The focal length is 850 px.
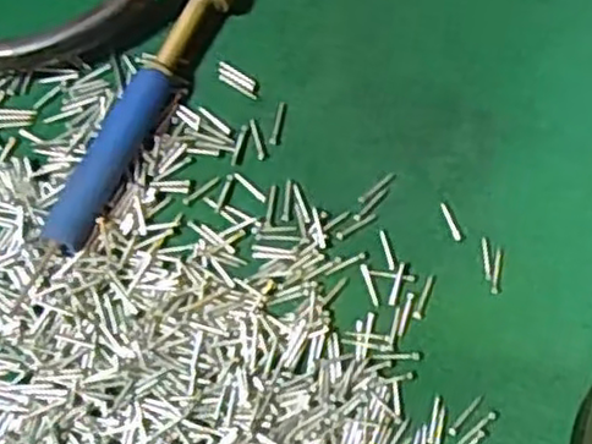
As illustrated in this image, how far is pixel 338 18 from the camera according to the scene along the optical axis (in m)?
0.248

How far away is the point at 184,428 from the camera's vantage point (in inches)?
8.80

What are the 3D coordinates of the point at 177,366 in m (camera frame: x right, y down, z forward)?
(-0.031, 0.038, 0.227)

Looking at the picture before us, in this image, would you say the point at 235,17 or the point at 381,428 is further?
the point at 235,17

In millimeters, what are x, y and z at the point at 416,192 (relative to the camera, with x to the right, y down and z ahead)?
(34, -8, 237)

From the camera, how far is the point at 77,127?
0.791 ft

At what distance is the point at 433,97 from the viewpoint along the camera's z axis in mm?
243

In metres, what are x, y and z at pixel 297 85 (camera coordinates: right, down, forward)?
(0.001, -0.039, 0.244)

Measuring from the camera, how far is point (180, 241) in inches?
9.23

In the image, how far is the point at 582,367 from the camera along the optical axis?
226 millimetres

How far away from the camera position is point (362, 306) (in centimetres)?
23.0

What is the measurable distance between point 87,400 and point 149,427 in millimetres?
18

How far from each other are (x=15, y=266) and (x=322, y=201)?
86mm

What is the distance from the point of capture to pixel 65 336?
0.228m

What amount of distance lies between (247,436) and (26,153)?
0.100 m

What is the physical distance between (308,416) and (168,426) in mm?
37

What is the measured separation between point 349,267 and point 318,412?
40 millimetres

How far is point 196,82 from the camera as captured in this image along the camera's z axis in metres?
0.244

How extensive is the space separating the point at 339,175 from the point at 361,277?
0.029 metres
